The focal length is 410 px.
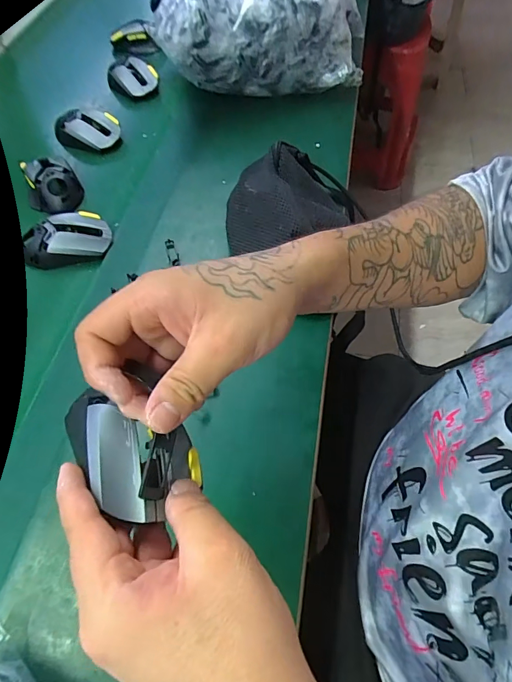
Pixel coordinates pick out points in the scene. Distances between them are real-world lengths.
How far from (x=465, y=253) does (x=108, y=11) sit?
1.296 m

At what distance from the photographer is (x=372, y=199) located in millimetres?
1621

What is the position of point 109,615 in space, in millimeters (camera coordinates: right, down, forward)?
(-60, 112, 168)

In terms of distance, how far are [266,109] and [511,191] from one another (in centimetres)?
54.7

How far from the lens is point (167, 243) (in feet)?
1.734

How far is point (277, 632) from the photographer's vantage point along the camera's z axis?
0.572 ft

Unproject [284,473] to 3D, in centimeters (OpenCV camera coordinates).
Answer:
(2.8, 12.9, 40.2)

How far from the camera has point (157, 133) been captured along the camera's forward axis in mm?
656

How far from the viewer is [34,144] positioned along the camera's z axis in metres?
0.848

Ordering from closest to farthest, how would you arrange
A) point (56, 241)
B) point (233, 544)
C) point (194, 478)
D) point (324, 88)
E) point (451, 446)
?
point (233, 544)
point (194, 478)
point (451, 446)
point (56, 241)
point (324, 88)

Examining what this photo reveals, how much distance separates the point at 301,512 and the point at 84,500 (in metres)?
0.236

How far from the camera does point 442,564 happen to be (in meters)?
0.286

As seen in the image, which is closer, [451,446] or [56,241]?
[451,446]

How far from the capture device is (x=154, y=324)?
8.82 inches

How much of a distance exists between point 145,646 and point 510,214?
354 mm

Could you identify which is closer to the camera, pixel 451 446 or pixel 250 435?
pixel 451 446

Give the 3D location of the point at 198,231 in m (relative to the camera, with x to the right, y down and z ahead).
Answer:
(-0.078, -0.147, 0.549)

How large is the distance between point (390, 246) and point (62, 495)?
257 mm

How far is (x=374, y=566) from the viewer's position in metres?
0.373

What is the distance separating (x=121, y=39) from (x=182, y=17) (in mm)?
254

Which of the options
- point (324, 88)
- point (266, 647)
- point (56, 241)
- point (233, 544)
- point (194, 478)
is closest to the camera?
point (266, 647)

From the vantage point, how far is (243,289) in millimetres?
223

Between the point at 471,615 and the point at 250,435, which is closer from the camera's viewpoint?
the point at 471,615
